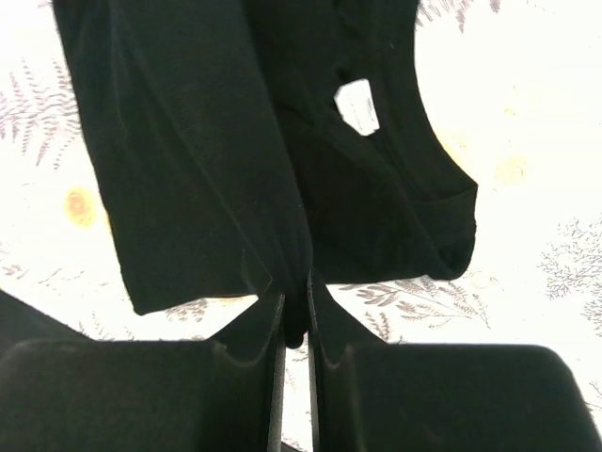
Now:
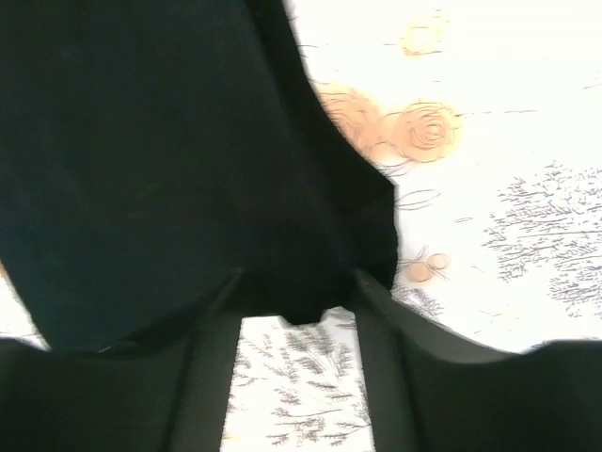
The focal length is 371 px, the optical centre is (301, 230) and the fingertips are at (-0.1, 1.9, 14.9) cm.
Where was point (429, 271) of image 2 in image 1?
[487, 282]
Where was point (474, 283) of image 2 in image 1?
[523, 296]
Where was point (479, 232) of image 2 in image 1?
[535, 255]
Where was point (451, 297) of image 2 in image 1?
[502, 303]
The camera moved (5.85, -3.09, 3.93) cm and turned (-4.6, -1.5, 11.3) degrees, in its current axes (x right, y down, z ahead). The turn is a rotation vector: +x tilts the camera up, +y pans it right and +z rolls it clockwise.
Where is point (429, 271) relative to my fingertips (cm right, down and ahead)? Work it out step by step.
Same point in image 1: (487, 282)
Lens distortion: small
Without the rotation = (487, 282) rotated by (4.6, 1.5, -11.3) degrees = (502, 214)
Disparity in x = 502 - 429 = 73 px
Pixels from centre = 502 - 301 = 201 px
Depth = (focal length * move right - pixels from centre * move ahead) / disparity = (371 * 5.85 - 201 * 3.93) / 73 = (2170.35 - 789.93) / 73 = 1380.42 / 73 = 18.9 cm
Right of the camera = (x - centre x) * depth / focal length = (429 - 301) * 18.9 / 371 = 6.5 cm
Down from the camera = (y - centre y) * depth / focal length = (271 - 230) * 18.9 / 371 = 2.1 cm
From the fingertips = (right, down, depth) - fingertips = (6.5, 2.1, 18.9) - (-0.1, 1.9, 14.9) = (6.6, 0.2, 4.0) cm
Would the fingertips close on that exact spot? no
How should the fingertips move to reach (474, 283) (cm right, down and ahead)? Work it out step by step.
Same point in image 1: (523, 296)
Lens distortion: small
Without the rotation = (523, 296) rotated by (4.6, 1.5, -11.3) degrees = (541, 221)
Disparity in x = 541 - 474 = 67 px
Pixels from centre = 541 - 301 = 240 px
Depth = (focal length * move right - pixels from centre * move ahead) / disparity = (371 * 5.85 - 240 * 3.93) / 67 = (2170.35 - 943.2) / 67 = 1227.15 / 67 = 18.3 cm
Right of the camera = (x - centre x) * depth / focal length = (474 - 301) * 18.3 / 371 = 8.5 cm
Down from the camera = (y - centre y) * depth / focal length = (283 - 230) * 18.3 / 371 = 2.6 cm
From the fingertips = (right, down, depth) - fingertips = (8.5, 2.6, 18.3) - (-0.1, 1.9, 14.9) = (8.6, 0.7, 3.4) cm
Would the fingertips close on that exact spot? no
